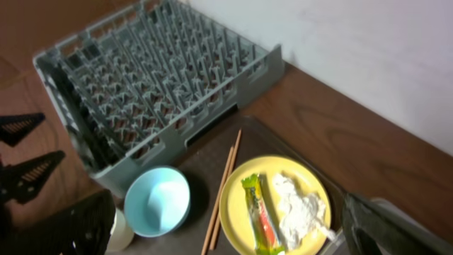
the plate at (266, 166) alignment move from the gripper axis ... 7.8 cm right and 18.0 cm down
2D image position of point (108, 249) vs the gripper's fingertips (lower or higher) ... lower
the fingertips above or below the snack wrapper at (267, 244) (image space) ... above
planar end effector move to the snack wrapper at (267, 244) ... 6.9 cm right and 25.7 cm down
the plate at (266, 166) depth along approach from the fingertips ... 29.8 cm
